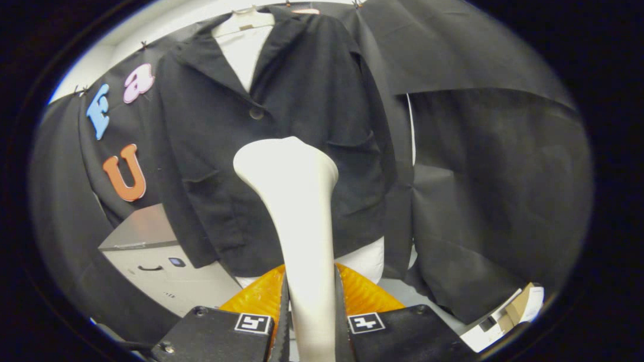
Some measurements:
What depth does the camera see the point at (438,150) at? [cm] 67.2 centimetres.
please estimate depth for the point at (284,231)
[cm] 12.4 centimetres.
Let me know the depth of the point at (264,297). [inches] 3.3 inches.
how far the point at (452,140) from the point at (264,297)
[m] 0.778 metres.
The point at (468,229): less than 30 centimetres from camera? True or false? False.
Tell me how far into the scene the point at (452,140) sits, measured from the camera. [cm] 58.8 centimetres.
